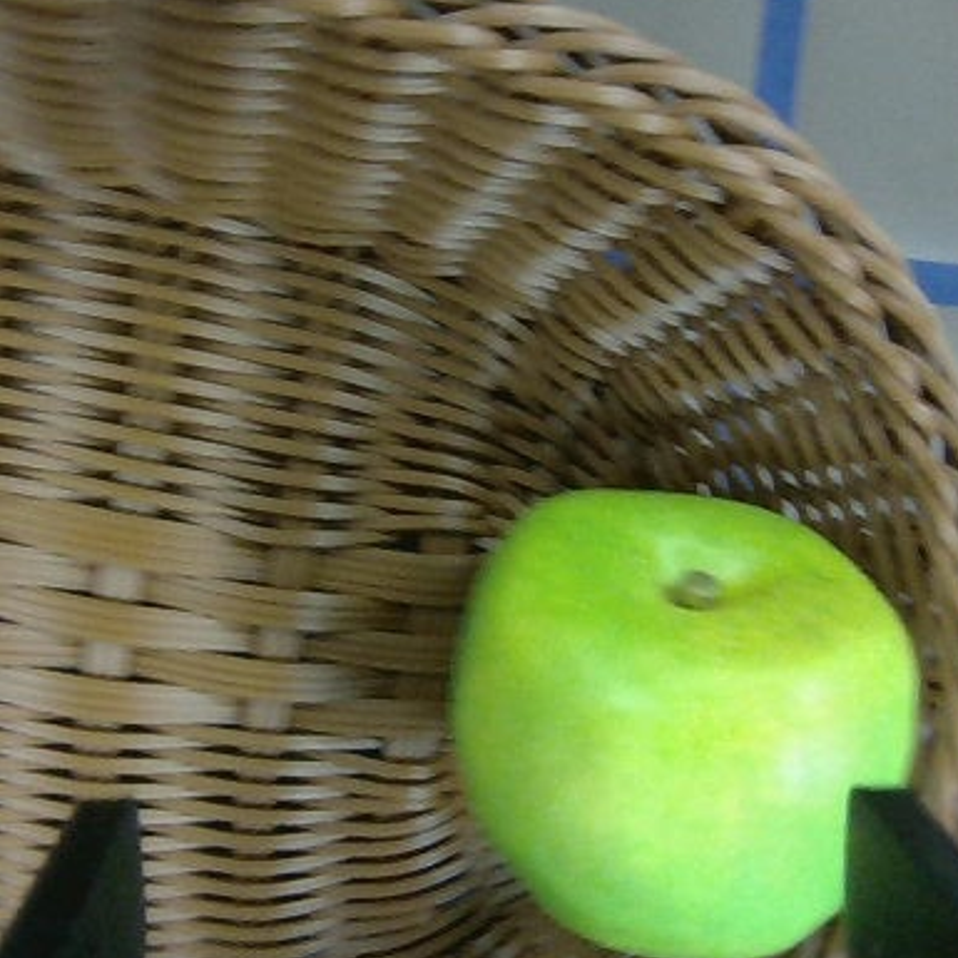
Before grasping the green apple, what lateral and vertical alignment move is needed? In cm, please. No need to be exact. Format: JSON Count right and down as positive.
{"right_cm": 3, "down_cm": -1}
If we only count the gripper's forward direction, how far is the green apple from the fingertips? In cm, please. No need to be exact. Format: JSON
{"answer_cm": 4}
